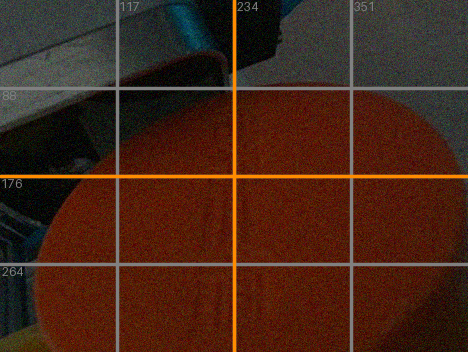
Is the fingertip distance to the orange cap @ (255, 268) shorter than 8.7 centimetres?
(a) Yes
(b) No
a

